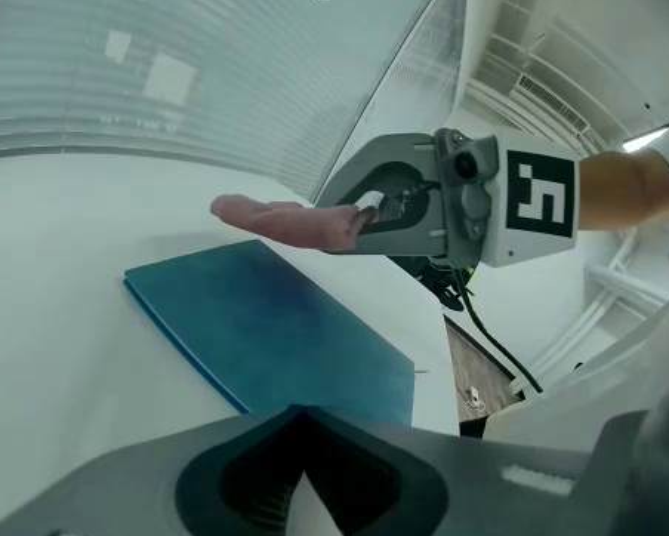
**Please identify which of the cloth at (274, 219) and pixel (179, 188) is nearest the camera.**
The cloth at (274, 219)

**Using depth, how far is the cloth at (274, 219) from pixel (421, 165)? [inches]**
4.4 in

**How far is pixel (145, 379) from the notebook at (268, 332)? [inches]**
3.3 in

